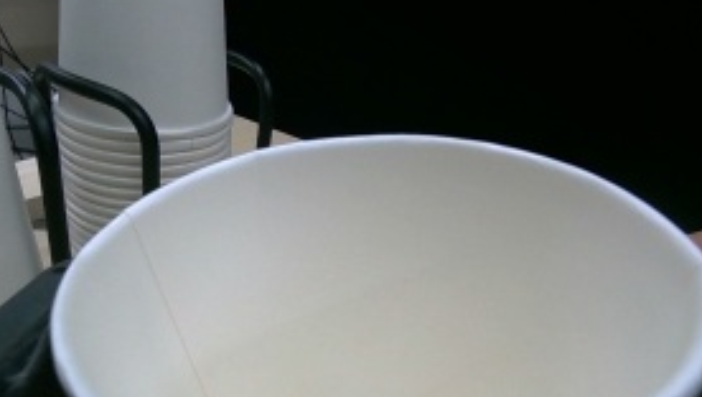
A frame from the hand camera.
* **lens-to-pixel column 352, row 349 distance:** 10.9 cm.
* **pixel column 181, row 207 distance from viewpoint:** 9.1 cm.
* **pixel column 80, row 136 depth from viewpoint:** 20.8 cm.
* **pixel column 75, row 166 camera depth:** 21.7 cm.
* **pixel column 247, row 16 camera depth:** 91.7 cm.
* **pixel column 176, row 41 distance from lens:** 20.6 cm.
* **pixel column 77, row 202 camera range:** 22.5 cm.
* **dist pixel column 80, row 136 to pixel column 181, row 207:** 14.2 cm.
